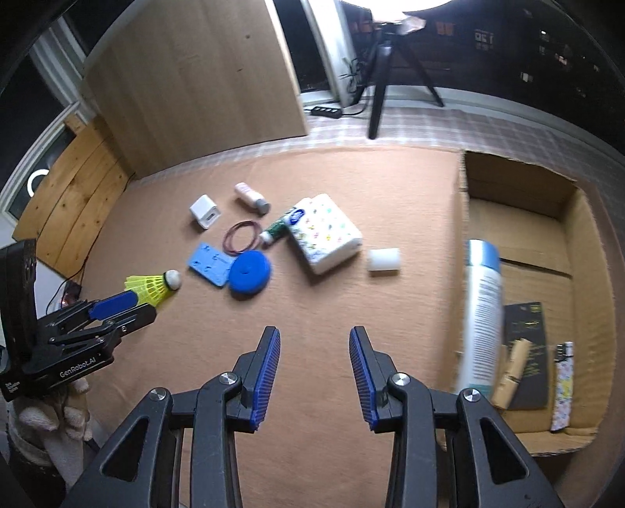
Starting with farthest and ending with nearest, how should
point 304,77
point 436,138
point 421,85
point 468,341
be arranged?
point 304,77 > point 421,85 > point 436,138 > point 468,341

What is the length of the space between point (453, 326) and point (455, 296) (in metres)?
0.027

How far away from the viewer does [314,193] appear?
29.5 centimetres

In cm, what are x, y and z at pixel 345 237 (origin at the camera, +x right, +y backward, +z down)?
(3.0, -21.9, -3.1)

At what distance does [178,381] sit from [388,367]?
0.256m

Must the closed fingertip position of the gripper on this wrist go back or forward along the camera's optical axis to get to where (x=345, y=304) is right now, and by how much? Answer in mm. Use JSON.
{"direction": "forward", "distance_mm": 92}

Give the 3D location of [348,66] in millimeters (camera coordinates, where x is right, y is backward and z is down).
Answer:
(61, -304, -357)

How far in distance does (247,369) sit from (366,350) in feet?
0.166

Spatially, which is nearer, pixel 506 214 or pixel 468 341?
pixel 468 341

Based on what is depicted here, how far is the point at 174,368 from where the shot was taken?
0.786 feet

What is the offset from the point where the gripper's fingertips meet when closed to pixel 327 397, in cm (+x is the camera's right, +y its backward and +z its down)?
(1.2, -5.7, 7.3)

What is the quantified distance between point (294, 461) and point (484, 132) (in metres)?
0.515

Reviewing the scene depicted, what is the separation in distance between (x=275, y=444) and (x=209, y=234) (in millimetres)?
279

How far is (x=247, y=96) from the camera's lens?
326 millimetres

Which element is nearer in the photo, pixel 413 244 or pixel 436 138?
pixel 413 244

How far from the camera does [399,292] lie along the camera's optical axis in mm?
210

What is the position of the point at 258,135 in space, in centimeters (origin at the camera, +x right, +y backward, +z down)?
(-10.2, -39.1, -25.2)

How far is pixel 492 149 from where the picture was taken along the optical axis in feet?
0.841

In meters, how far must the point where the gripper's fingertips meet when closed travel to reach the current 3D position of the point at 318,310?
0.096

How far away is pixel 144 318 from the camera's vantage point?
6.80 inches

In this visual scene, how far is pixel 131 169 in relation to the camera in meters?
0.535

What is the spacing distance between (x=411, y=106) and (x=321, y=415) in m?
0.498

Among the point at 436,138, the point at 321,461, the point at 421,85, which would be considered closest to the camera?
the point at 321,461

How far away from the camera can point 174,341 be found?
0.841 feet

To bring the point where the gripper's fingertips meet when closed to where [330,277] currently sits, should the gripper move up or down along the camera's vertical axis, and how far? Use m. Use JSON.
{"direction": "up", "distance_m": 0.030}

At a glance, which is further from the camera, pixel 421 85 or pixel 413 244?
pixel 421 85

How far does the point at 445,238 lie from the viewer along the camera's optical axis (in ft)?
0.720
